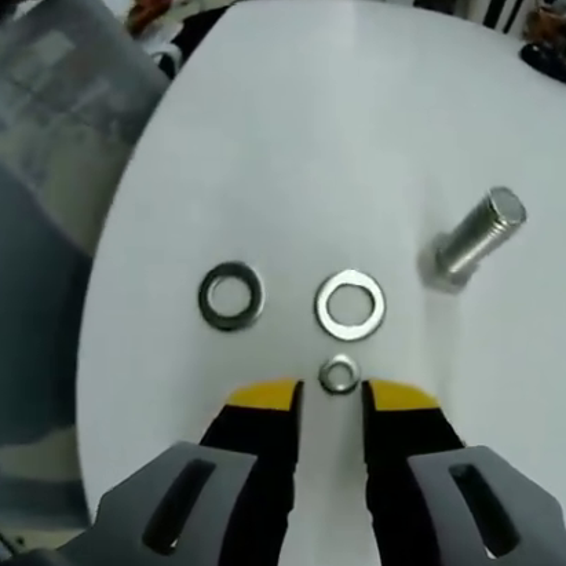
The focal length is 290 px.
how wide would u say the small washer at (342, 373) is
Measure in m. Approximately 0.019m.
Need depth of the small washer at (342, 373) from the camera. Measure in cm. Approximately 12.9cm.
